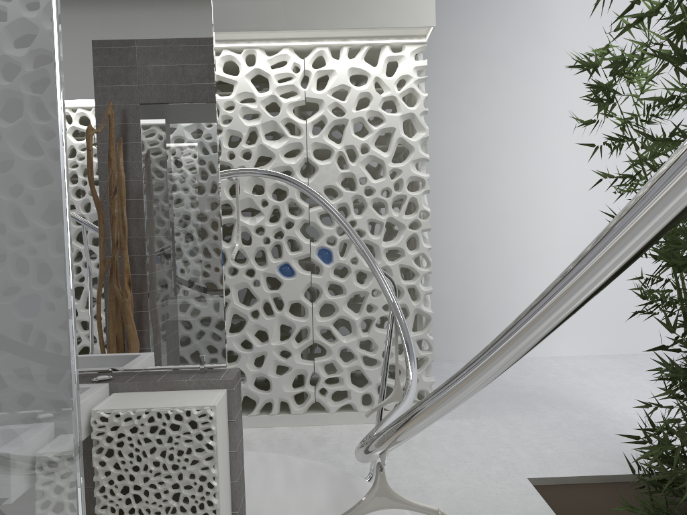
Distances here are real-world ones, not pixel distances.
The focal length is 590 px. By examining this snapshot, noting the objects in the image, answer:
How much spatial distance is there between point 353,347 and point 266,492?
1753 mm

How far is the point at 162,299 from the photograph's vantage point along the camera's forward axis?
8.65 feet

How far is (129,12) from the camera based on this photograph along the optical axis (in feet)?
8.46

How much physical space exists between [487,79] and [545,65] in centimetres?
71

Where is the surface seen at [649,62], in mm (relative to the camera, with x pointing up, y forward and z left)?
(2336, 7130, -3670)

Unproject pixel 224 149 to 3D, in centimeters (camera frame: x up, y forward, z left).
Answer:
(88, 484, 97)

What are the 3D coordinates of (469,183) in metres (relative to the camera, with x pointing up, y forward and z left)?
(0.89, 7.15, -1.51)

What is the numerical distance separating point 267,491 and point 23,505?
8.97 ft

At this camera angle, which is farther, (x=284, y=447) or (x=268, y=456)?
(x=284, y=447)

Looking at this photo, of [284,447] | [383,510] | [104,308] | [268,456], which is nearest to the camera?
[104,308]

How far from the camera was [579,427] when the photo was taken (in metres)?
4.71

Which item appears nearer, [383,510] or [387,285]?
[383,510]

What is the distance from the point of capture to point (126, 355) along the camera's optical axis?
2.64 m

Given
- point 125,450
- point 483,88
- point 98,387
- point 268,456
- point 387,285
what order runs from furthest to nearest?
point 483,88
point 268,456
point 387,285
point 98,387
point 125,450

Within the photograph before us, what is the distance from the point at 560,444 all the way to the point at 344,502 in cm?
195

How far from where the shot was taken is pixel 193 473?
2.28 metres

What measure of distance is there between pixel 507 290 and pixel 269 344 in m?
3.50

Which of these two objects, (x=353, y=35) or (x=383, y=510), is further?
(x=353, y=35)

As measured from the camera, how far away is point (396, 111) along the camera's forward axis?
598 cm

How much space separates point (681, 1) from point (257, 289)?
3540 millimetres

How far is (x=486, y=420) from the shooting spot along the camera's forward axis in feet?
16.3

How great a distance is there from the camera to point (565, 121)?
7.14 m

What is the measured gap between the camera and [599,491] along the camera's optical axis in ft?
12.1
